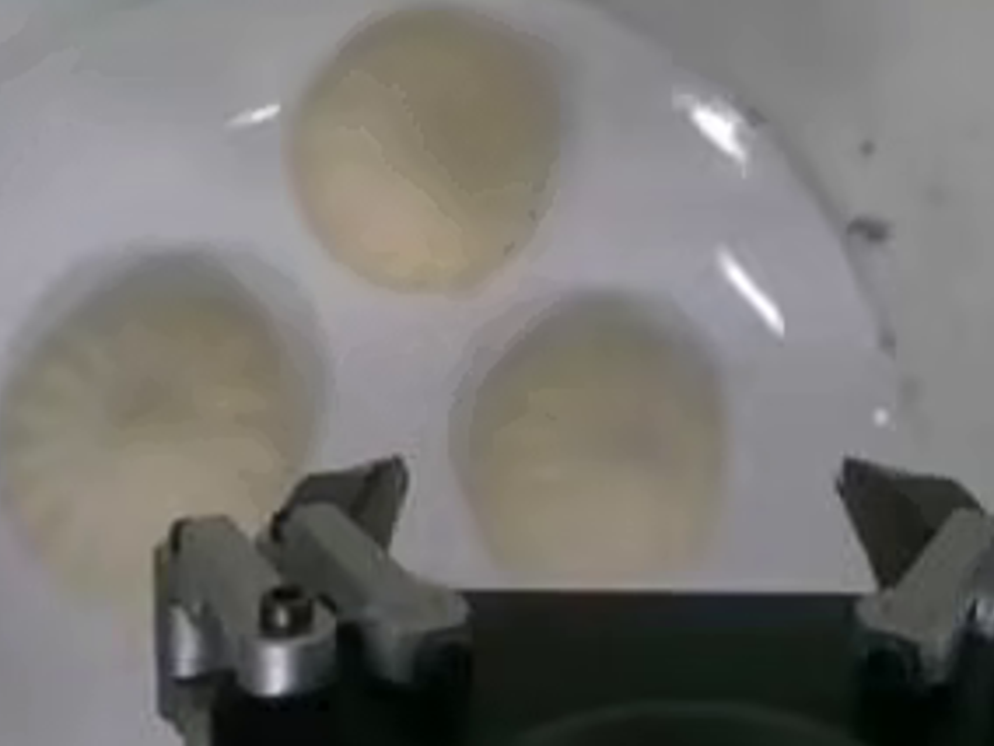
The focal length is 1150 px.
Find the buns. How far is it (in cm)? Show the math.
Position in the image: (435, 145)
Endpoints: (360, 277), (490, 17)
Size in pixels = sqrt((490 - 360)^2 + (277 - 17)^2) = 291 px
Physical size ≈ 8.4 cm
Depth = focal length * physical size / size in pixels = 1150 * 8.4 / 291 = 33.2 cm
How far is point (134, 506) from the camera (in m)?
0.307
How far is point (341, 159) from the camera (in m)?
0.329
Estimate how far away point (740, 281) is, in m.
0.352
